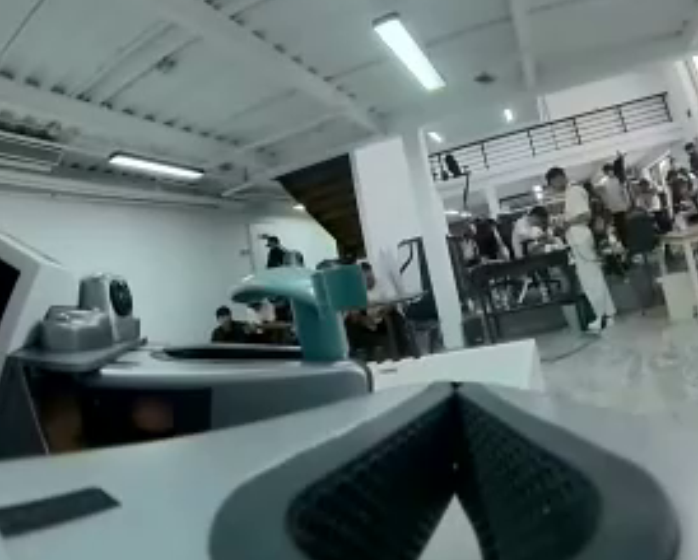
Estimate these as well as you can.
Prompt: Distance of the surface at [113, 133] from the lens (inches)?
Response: Approximately 138.3 inches

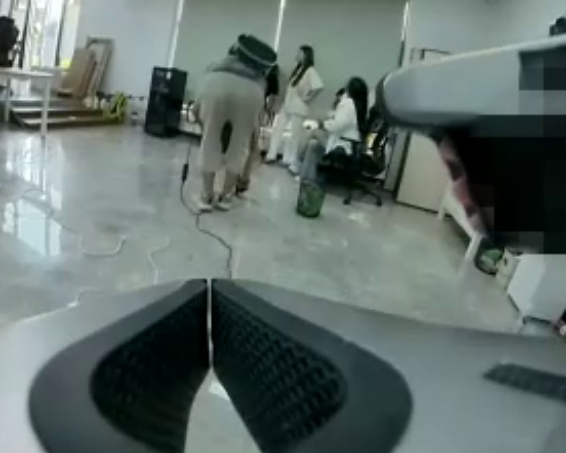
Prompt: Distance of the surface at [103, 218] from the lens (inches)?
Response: Approximately 70.4 inches

